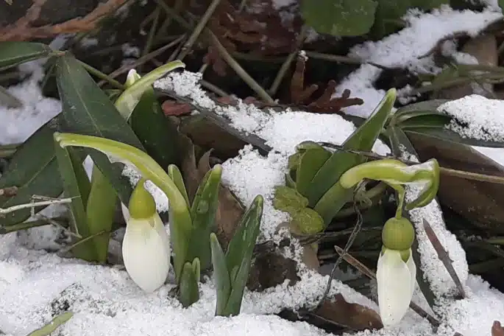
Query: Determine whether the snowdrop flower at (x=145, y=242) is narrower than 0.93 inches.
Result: Yes
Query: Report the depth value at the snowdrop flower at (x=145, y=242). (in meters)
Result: Close to 0.196 meters.
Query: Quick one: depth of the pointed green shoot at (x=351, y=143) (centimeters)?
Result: Around 20.2 centimeters.
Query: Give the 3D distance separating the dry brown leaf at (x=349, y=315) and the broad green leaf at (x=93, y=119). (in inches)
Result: Approximately 3.1 inches.
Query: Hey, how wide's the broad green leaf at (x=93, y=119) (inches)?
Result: 0.5 inches or so.
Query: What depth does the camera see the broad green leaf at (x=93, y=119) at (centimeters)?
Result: Close to 20.5 centimeters.
